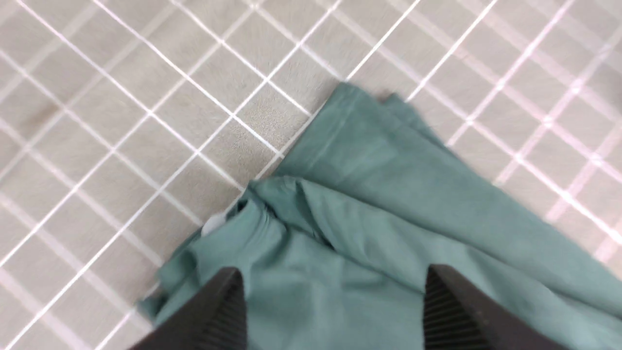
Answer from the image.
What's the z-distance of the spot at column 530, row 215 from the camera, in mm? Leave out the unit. 321
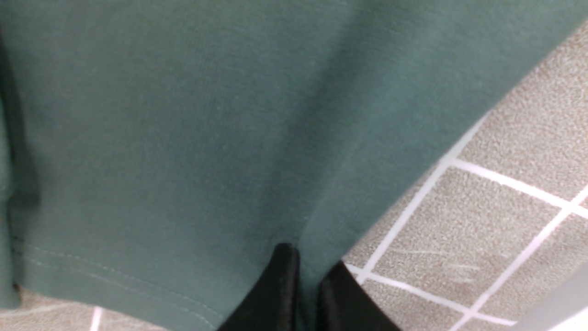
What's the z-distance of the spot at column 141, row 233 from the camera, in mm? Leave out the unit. 126
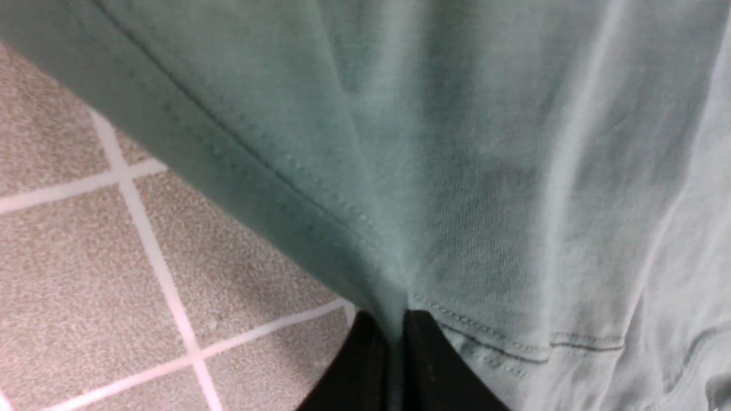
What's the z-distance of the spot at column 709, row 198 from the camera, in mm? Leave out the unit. 199
